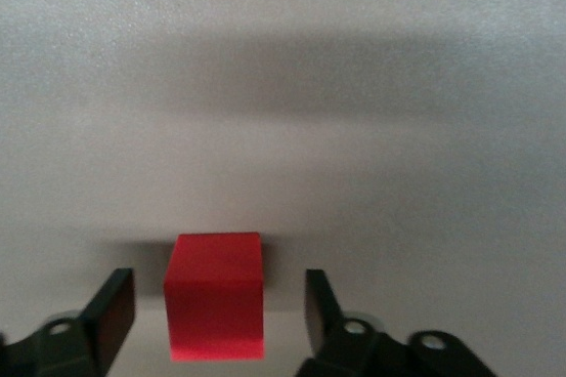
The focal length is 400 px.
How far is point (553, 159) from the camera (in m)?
0.146
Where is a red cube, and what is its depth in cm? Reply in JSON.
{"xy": [217, 307], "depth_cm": 13.6}
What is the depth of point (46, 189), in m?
0.154
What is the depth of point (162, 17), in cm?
13.8
